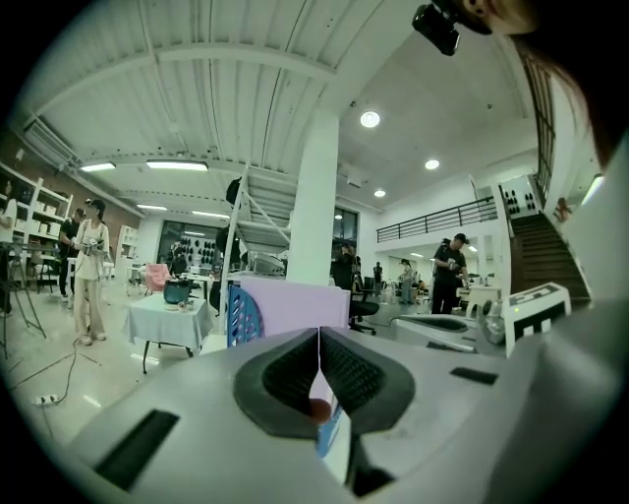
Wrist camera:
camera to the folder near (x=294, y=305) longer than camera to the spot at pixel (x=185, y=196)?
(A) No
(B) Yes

(A) No

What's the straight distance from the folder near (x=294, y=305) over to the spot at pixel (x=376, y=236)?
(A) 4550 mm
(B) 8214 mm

(B) 8214 mm

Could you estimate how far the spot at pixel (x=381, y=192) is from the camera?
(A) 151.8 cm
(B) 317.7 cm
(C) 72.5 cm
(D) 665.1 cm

(D) 665.1 cm

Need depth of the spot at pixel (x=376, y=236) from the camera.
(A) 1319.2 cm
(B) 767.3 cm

(B) 767.3 cm

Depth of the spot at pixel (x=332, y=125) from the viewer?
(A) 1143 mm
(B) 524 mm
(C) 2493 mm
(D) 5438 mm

(A) 1143 mm

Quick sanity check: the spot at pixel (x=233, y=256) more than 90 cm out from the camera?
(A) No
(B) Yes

(B) Yes

